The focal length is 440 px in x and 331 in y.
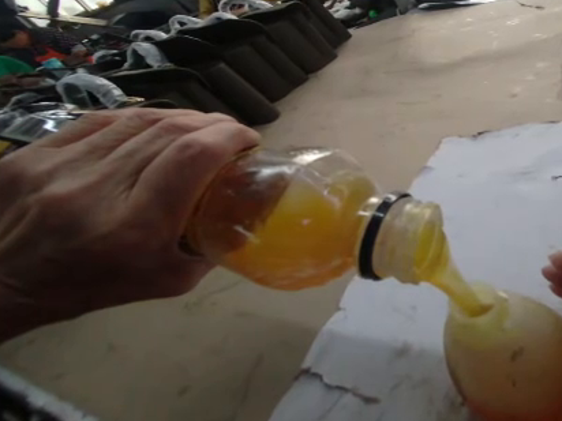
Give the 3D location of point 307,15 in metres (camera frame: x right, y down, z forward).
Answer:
(0.037, -0.497, 0.779)

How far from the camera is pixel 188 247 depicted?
18.9 cm

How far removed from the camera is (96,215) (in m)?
0.163

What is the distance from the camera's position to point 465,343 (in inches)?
7.61

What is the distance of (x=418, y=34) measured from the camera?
0.711m

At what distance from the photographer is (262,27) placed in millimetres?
725

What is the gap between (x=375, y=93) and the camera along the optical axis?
2.020 feet

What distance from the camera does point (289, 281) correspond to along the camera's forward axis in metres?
0.185

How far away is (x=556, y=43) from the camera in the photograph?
462 millimetres

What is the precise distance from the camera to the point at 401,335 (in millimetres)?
295

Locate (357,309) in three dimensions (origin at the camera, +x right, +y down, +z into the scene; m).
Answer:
(0.054, 0.086, 0.328)

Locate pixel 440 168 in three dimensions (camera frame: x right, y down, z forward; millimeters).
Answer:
(148, -48, 400)

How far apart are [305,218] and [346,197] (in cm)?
2.0
